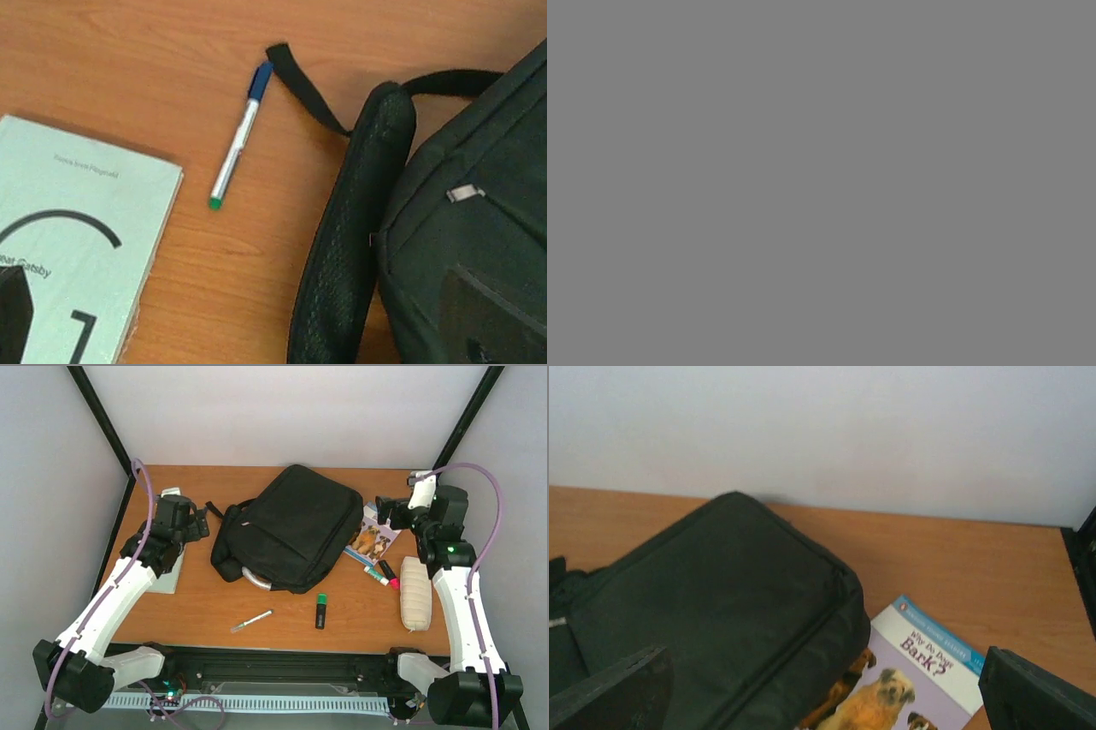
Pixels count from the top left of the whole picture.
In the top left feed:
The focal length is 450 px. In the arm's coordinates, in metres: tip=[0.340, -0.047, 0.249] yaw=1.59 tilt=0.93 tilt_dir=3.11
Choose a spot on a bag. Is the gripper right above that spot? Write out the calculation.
Bag: pixel (511, 234)
Going straight down, the gripper lands at: (210, 351)
Error right in the picture ~ 0.193 m
Error up in the picture ~ 0.065 m
Picture right, in the arm's axes = (cos(yaw), sin(yaw)) = (cos(1.59), sin(1.59)) = (-0.019, 1.000)
Picture up, in the arm's axes = (-sin(yaw), cos(yaw)) = (-1.000, -0.019)
Move = error right * picture right + error up * picture up = 0.193 * (-0.019, 1.000) + 0.065 * (-1.000, -0.019) = (-0.069, 0.192) m
New position = tip + move = (0.340, -0.047) + (-0.069, 0.192) = (0.271, 0.145) m
Distance to move = sqrt((-0.069)**2 + 0.192**2) = 0.204 m
Lined up (within 0.02 m)? 0.204 >= 0.02, so no
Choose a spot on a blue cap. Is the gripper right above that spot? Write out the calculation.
Blue cap: pixel (260, 81)
Going straight down, the gripper lands at: (210, 351)
Error right in the picture ~ 0.039 m
Error up in the picture ~ 0.210 m
Picture right, in the arm's axes = (cos(yaw), sin(yaw)) = (cos(1.59), sin(1.59)) = (-0.019, 1.000)
Picture up, in the arm's axes = (-sin(yaw), cos(yaw)) = (-1.000, -0.019)
Move = error right * picture right + error up * picture up = 0.039 * (-0.019, 1.000) + 0.210 * (-1.000, -0.019) = (-0.211, 0.035) m
New position = tip + move = (0.340, -0.047) + (-0.211, 0.035) = (0.129, -0.012) m
Distance to move = sqrt((-0.211)**2 + 0.035**2) = 0.214 m
Lined up (within 0.02 m)? 0.214 >= 0.02, so no
